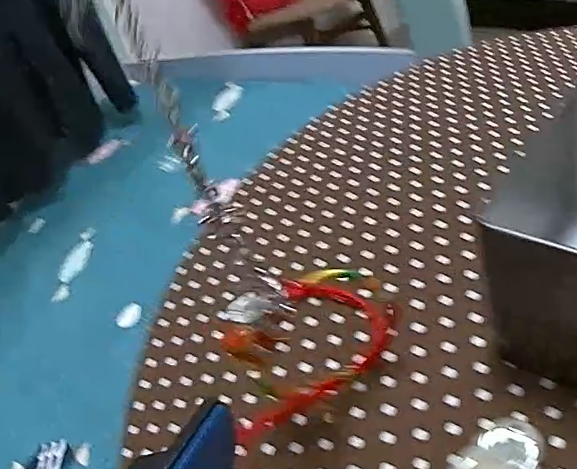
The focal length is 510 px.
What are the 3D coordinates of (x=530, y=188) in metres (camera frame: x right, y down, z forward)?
(0.081, -0.017, 0.160)

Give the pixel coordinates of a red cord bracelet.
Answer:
[336,345]

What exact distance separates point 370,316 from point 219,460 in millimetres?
121

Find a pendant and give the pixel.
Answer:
[246,305]

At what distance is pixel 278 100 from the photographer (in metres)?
1.039

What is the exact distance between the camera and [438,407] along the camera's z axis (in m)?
0.172

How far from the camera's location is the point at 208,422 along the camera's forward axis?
0.102 m

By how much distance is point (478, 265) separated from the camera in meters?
0.213

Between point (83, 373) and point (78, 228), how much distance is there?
40.2cm

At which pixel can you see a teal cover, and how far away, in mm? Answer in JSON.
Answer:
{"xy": [31, 266], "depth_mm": 985}

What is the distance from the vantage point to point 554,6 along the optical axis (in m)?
1.845

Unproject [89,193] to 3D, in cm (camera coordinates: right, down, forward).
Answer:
(-45.4, -9.4, 109.8)

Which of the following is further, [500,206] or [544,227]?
[544,227]

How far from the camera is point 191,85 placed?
1313mm

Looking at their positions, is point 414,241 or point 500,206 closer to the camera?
point 500,206

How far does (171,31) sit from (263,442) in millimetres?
1727

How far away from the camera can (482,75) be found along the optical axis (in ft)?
1.108

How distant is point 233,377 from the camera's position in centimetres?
22.1

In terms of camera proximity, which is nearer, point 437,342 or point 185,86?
point 437,342

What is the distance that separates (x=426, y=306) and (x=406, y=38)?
2.295 meters
